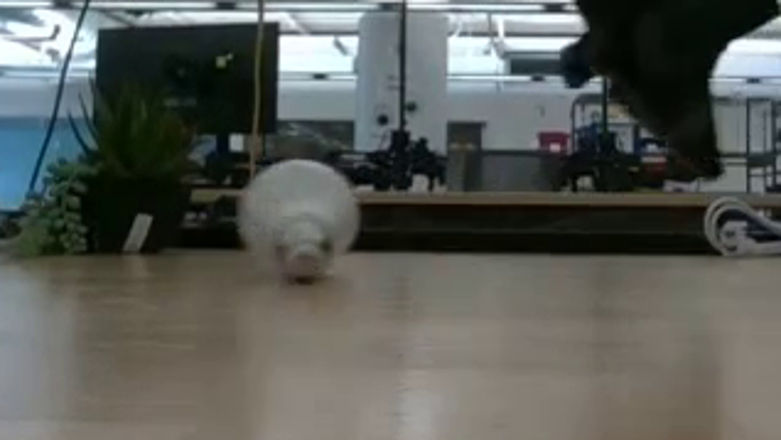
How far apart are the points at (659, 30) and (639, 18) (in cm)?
2.9
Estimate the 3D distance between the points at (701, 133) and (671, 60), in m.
0.099
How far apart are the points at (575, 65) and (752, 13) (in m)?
0.153
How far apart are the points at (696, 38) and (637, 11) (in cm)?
7.0
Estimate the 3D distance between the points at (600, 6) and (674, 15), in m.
0.077
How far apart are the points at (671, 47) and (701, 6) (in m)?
0.022
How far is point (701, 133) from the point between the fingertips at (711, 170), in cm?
2.6
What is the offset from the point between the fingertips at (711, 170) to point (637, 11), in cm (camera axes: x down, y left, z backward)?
-8.5, 4.8, 3.7
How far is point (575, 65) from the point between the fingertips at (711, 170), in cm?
10.5
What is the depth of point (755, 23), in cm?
35.7
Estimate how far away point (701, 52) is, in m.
0.351
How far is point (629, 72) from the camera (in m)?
0.455
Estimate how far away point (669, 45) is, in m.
0.351
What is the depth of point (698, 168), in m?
0.445
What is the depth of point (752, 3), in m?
0.356
